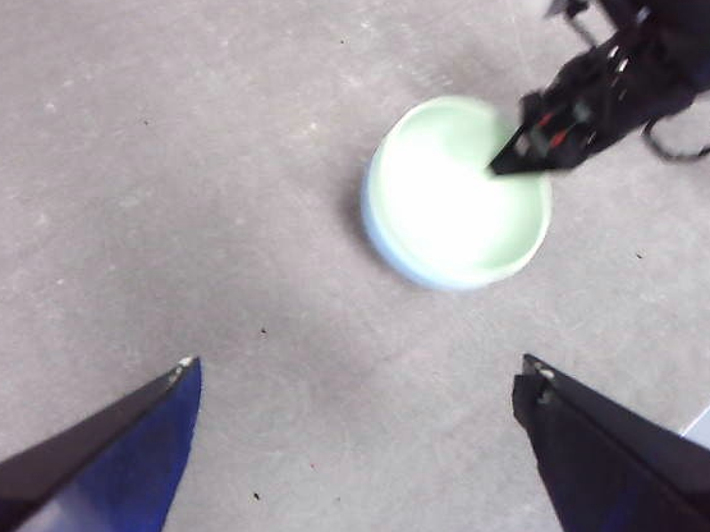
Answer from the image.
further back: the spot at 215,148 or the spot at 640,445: the spot at 215,148
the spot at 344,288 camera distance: 50 cm
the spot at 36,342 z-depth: 45 cm
